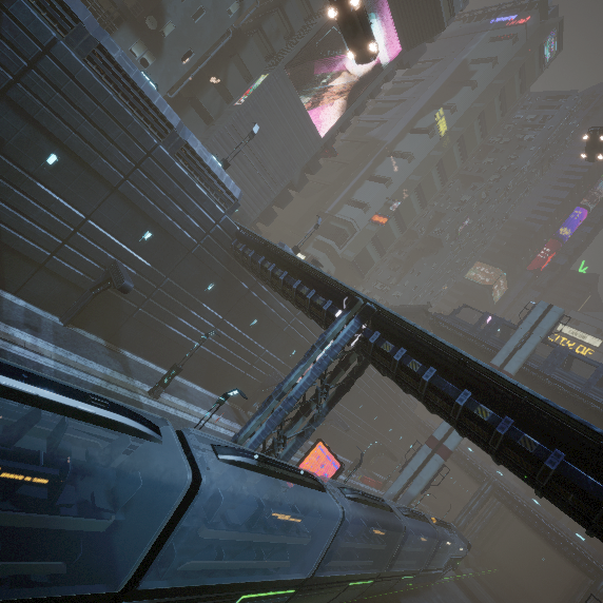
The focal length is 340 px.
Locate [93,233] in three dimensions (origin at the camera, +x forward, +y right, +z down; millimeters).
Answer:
(19221, -12242, -4000)

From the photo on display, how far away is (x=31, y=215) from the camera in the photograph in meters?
17.2

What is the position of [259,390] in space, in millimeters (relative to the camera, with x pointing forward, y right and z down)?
(32749, -4098, 8614)

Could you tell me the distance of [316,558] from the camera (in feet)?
43.1

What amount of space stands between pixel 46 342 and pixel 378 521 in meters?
20.9

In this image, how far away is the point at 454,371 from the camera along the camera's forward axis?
38.9 feet

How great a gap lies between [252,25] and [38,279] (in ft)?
106

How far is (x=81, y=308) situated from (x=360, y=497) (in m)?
18.6

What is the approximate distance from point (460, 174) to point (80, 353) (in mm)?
81934

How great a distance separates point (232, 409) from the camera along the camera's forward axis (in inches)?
1194

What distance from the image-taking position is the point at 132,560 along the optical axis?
7.33m

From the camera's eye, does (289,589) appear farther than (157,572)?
Yes

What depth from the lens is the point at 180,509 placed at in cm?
793

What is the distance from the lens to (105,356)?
2059cm

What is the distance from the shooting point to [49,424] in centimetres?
1182

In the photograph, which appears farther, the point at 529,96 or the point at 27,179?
the point at 529,96

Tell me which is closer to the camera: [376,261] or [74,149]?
[74,149]

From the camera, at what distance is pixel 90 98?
54.6 ft

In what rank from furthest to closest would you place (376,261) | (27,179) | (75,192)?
(376,261)
(75,192)
(27,179)

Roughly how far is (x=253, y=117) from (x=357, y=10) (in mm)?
16105

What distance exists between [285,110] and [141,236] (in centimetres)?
2198

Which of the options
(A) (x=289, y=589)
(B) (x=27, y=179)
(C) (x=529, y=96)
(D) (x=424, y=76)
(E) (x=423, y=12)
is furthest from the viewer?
(C) (x=529, y=96)

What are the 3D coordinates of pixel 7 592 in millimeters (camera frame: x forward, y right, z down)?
(5740, -5101, 5053)
